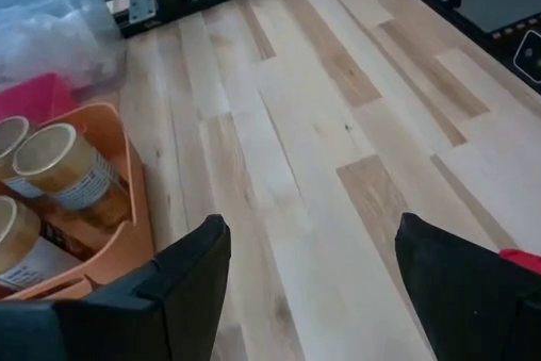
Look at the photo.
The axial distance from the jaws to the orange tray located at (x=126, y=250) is 6.1 inches.
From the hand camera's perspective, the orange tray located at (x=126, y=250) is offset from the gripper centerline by 4.2 inches down.
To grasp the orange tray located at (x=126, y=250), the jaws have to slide left.
